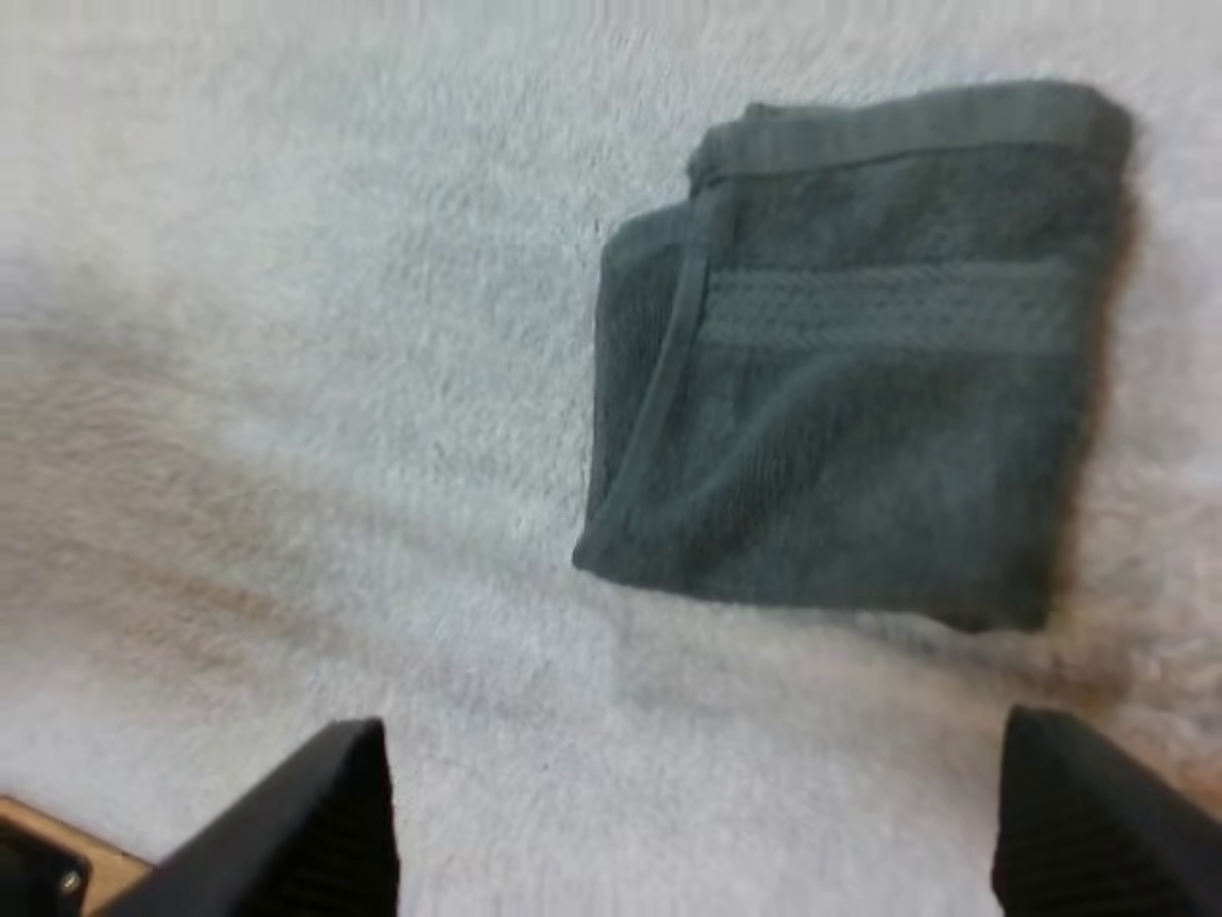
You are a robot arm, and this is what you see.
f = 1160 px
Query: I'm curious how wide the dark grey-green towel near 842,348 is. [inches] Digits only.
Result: 5.5
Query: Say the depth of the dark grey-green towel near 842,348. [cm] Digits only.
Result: 30.4
